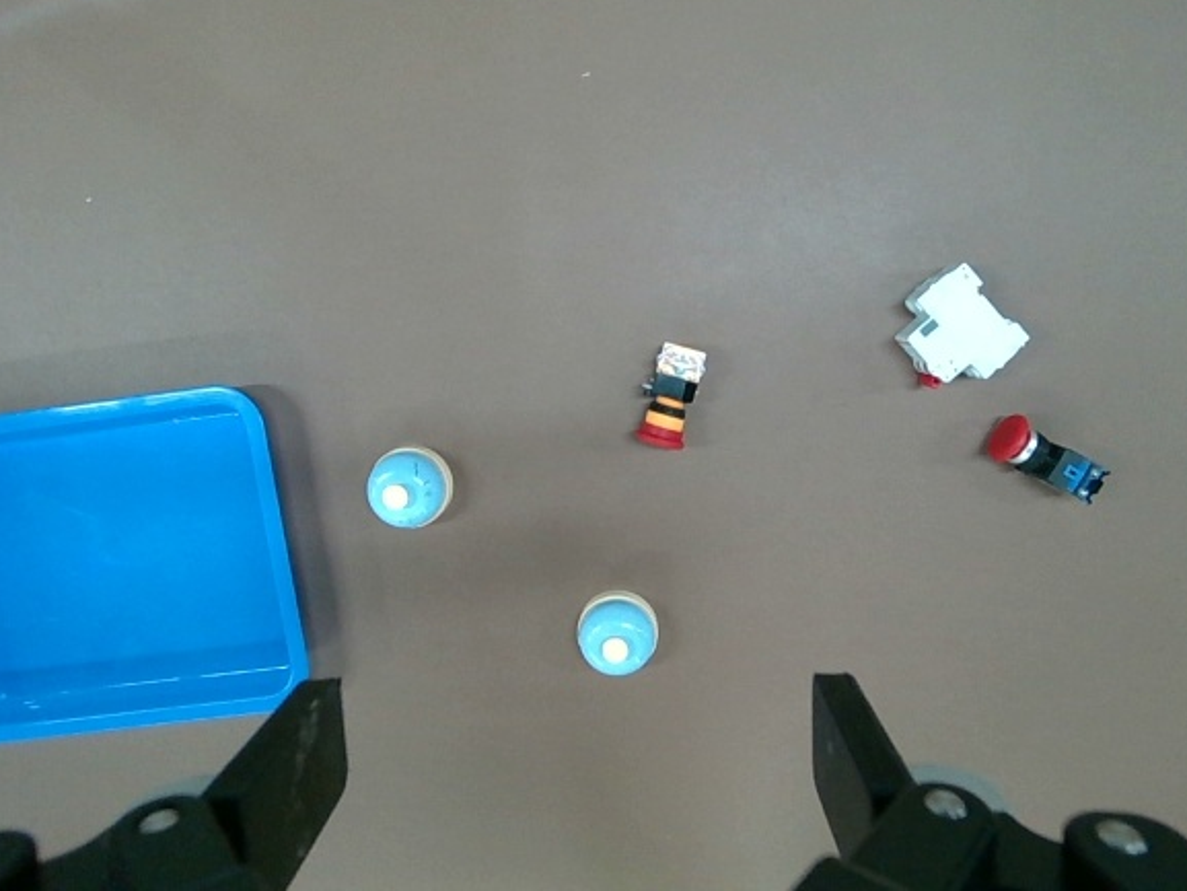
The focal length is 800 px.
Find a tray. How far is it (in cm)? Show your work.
Location: (132, 562)
Opposite edges: (103, 403), (140, 726)
Span in pixels = sqrt((140 - 103)^2 + (726 - 403)^2) = 325 px
Physical span: about 25.9 cm
Depth = focal length * physical span / span in pixels = 800 * 25.9 / 325 = 63.8 cm
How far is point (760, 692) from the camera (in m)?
0.64
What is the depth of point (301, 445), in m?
0.64
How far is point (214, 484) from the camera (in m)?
0.64
